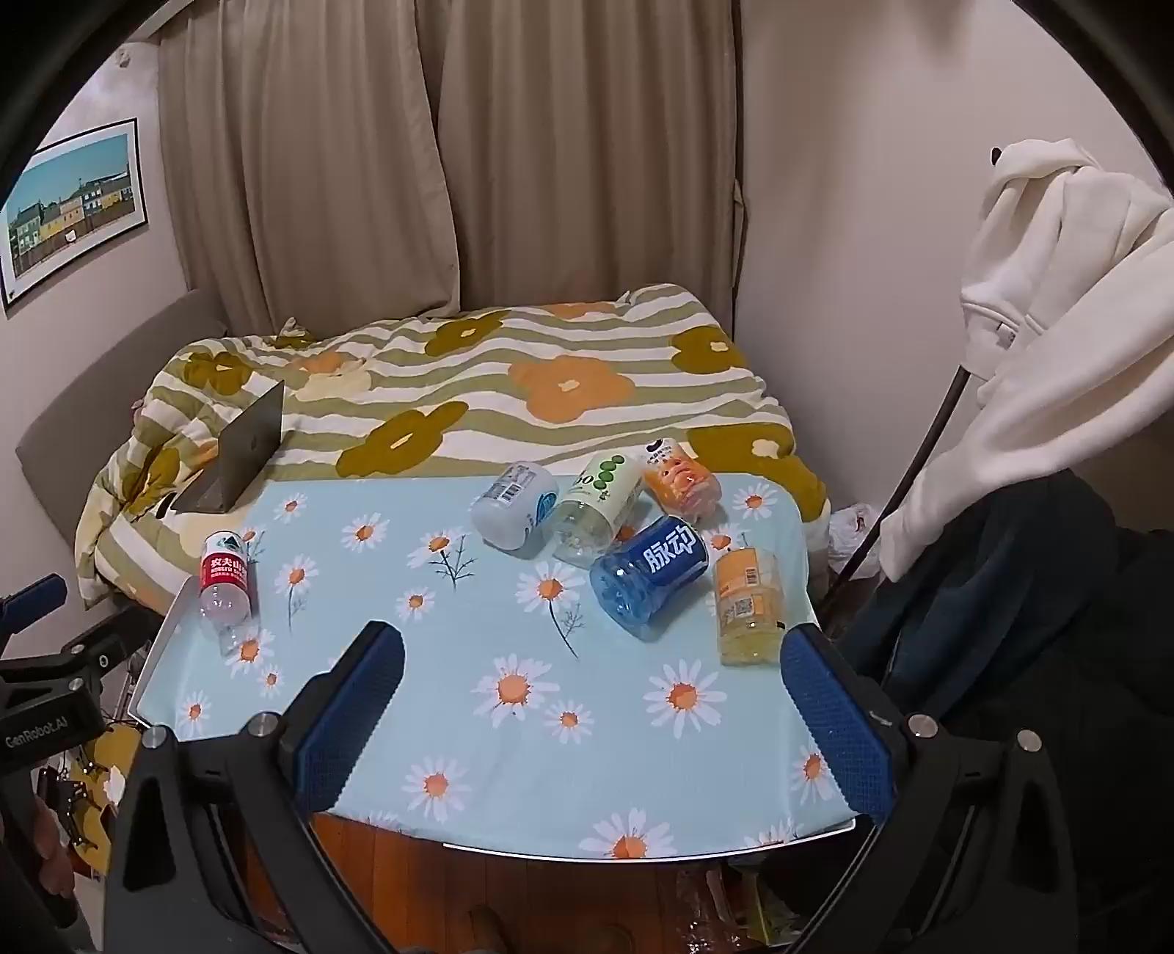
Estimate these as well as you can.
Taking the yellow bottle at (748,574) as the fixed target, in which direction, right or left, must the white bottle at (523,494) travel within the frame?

Right.

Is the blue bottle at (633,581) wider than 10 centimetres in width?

No.

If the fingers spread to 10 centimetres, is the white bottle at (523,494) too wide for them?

No.

